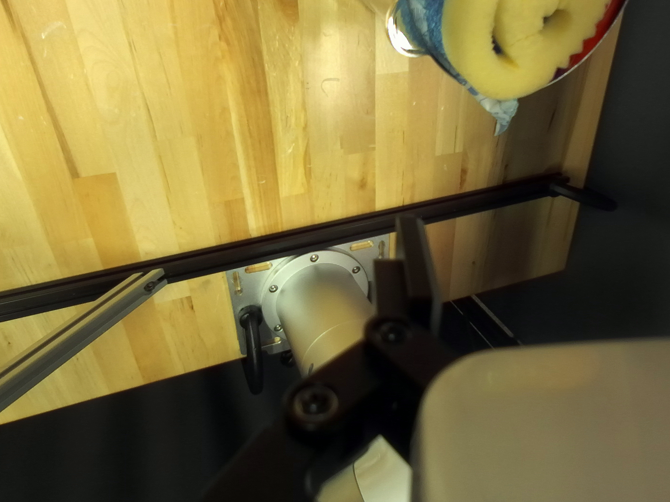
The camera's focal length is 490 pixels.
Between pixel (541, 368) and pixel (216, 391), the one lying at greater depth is pixel (216, 391).
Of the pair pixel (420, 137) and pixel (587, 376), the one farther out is pixel (420, 137).
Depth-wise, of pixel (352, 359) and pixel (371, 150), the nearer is pixel (352, 359).
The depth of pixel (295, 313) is 47.3 centimetres.
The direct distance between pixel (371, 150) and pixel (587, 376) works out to 45.5 centimetres.
